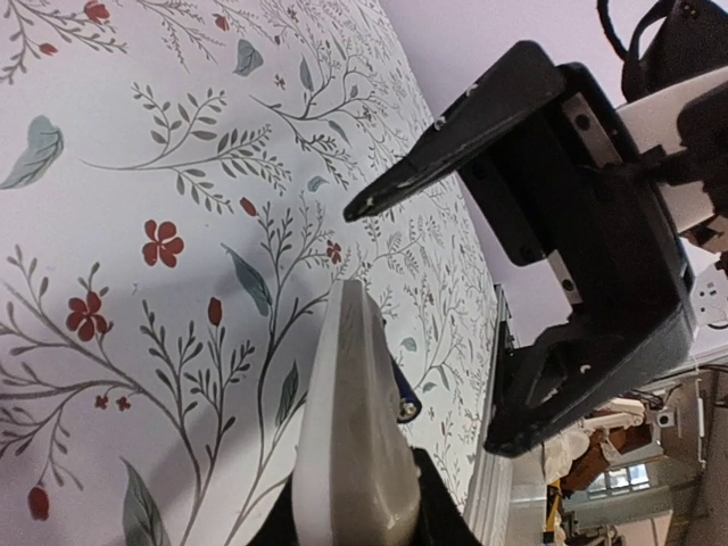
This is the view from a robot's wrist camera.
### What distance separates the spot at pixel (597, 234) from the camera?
Somewhere near 127 mm.

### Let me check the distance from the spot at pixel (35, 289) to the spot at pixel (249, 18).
Somewhere around 191 mm.

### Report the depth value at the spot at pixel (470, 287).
Around 474 mm.

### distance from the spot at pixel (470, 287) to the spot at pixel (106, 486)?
That's roughly 450 mm.

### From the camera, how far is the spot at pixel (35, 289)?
Depth: 73 mm.

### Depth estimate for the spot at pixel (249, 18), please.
Roughly 189 mm from the viewpoint.

